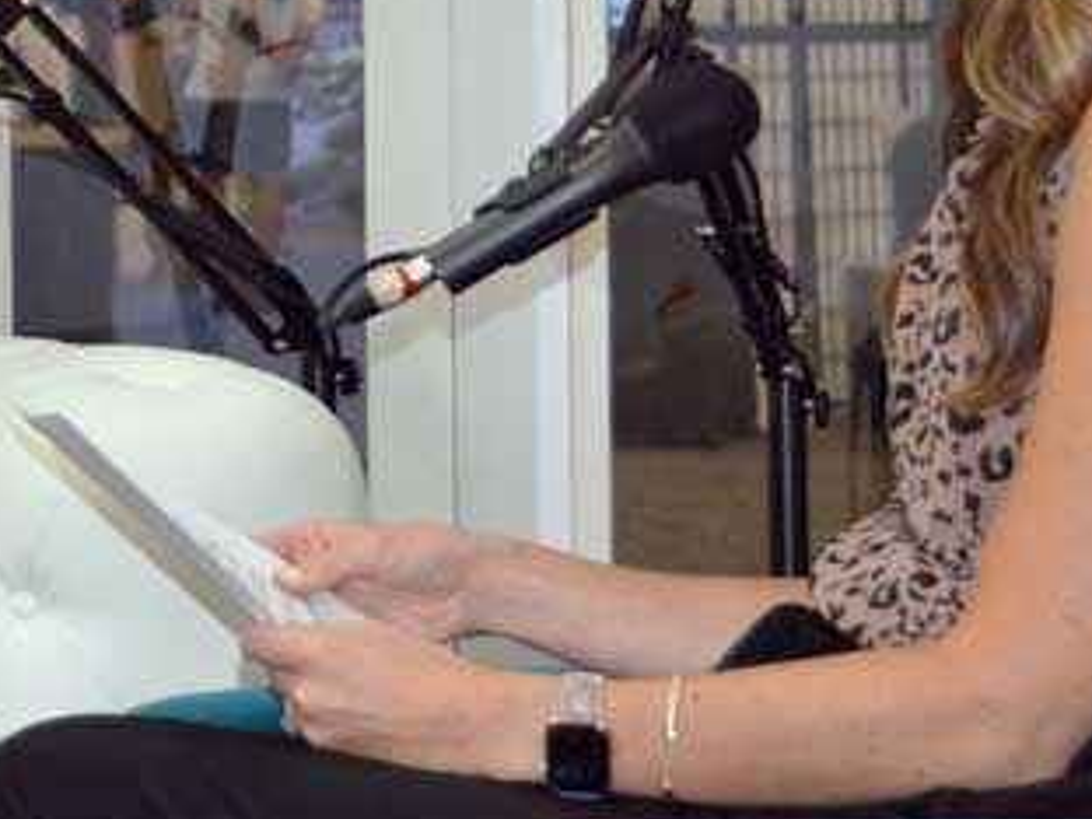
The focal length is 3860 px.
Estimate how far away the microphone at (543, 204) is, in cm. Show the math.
Edge pixels: (325, 303), (752, 88)
Actual span parallel to the image plane ≈ 28.9 cm
Apparent span = sqrt((752 - 325)^2 + (303 - 88)^2) = 478 px
Depth = focal length * actual span / apparent span = 3860 * 28.9 / 478 = 233.4 cm
